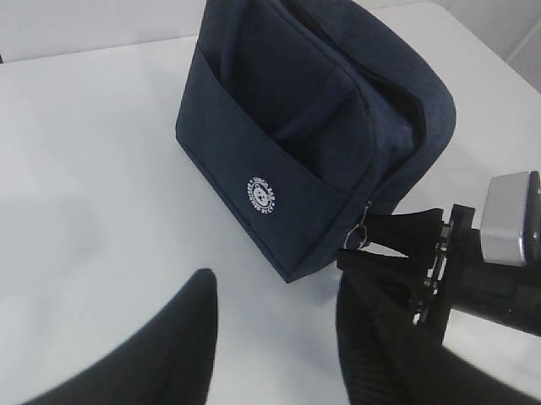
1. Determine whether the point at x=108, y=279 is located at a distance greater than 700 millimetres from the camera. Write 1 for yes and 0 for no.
0
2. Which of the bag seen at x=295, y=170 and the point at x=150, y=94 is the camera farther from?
The point at x=150, y=94.
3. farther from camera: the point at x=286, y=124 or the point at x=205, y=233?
The point at x=205, y=233.
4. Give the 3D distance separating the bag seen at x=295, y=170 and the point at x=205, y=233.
130 millimetres.
